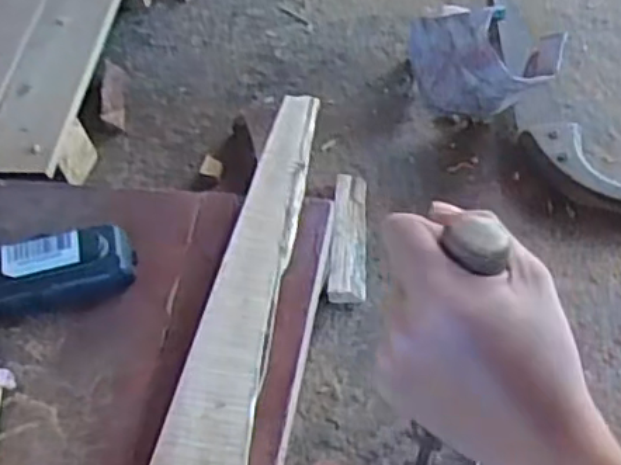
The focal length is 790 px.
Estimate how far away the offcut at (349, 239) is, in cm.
65.9
